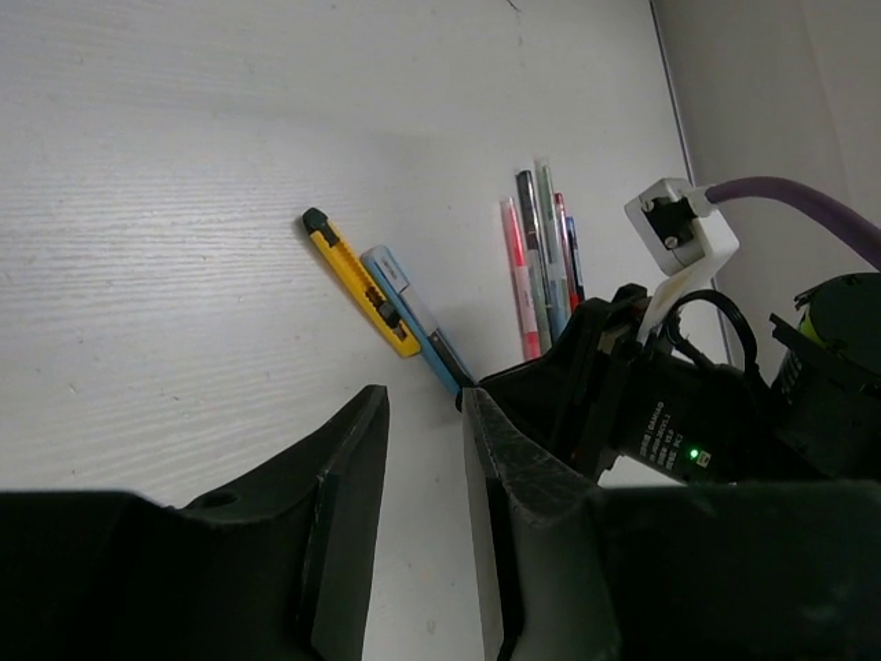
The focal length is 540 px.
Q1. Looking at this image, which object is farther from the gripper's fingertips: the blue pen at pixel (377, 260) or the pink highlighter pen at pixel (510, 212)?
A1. pink highlighter pen

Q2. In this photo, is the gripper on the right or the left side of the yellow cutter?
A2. right

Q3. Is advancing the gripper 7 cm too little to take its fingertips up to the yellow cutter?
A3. yes

